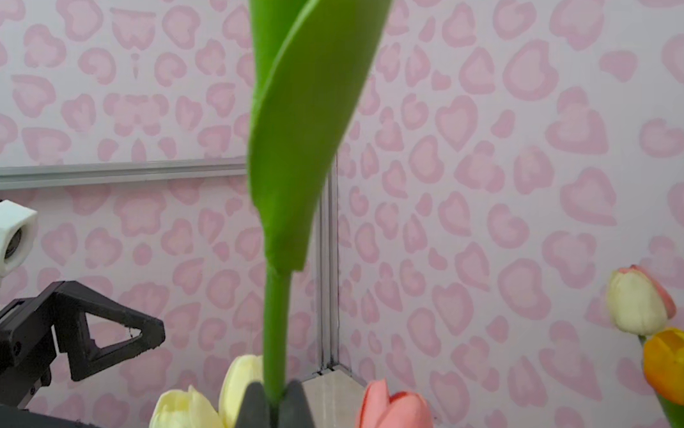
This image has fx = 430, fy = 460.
Q1. Estimate how far from the lens the point at (71, 240) is.
A. 1354 mm B. 301 mm C. 142 mm D. 639 mm
A1. D

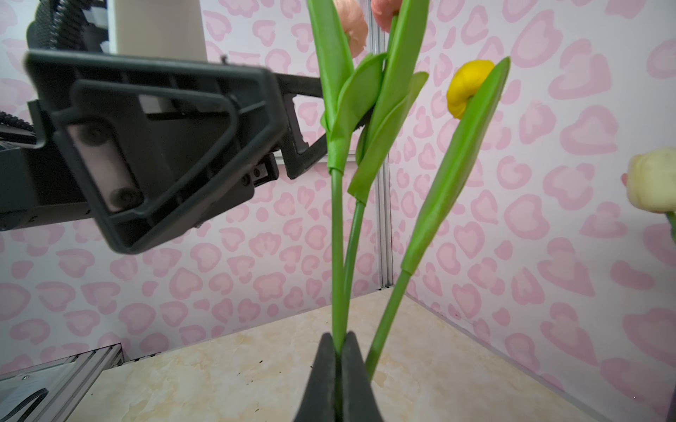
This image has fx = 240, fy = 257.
Q2. Estimate how far from the lens the point at (75, 251) is.
A. 2341 mm B. 513 mm C. 1096 mm
A2. B

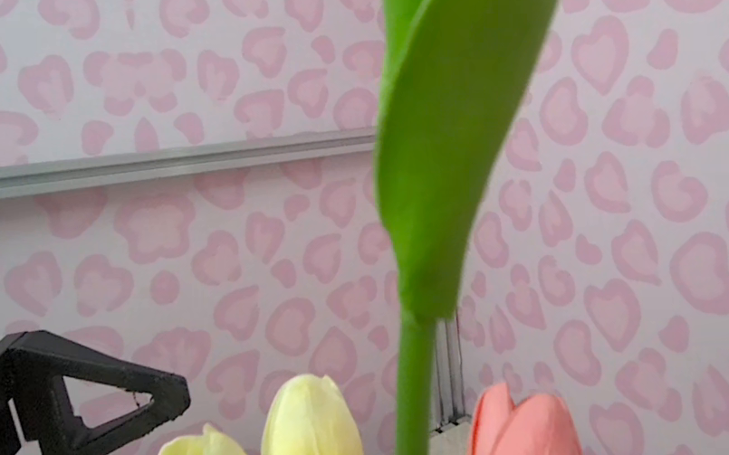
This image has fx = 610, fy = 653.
Q3. Estimate how far from the lens the point at (71, 262) is.
A. 694 mm B. 1033 mm
A3. A

